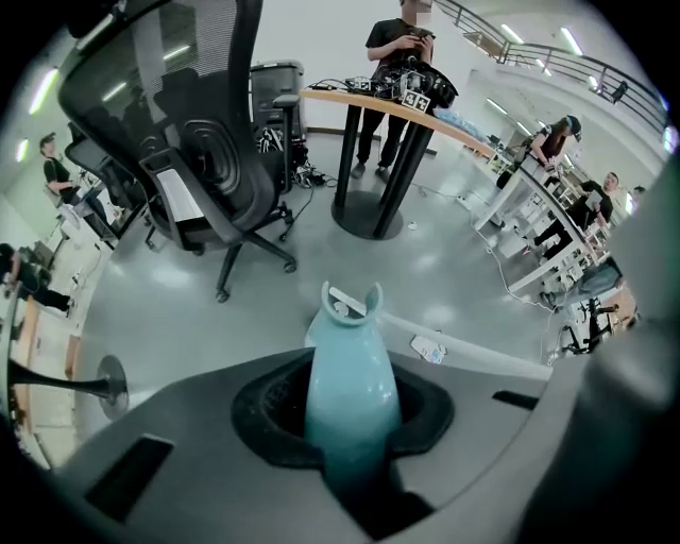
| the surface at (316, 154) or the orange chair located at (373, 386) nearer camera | orange chair not found |
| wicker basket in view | N |
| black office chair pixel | (211, 159) |
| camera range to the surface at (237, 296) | 766 millimeters |
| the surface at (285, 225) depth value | 1054 millimeters |
